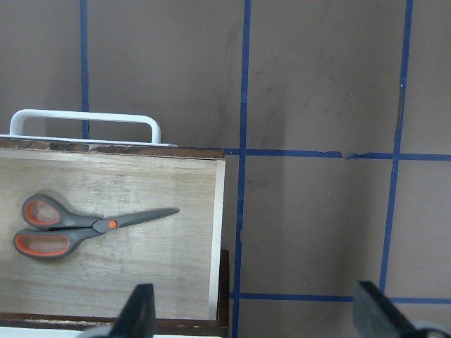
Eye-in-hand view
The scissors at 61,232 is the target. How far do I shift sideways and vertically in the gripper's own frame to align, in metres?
left by 0.208 metres and down by 0.036 metres

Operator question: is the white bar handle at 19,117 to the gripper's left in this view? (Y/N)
Y

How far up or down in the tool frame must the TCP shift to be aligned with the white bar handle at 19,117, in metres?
up by 0.097 metres

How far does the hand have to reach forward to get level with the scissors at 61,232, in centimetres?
around 22.2 centimetres

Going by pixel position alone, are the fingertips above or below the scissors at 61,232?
below

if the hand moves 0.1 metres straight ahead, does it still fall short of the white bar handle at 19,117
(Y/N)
Y

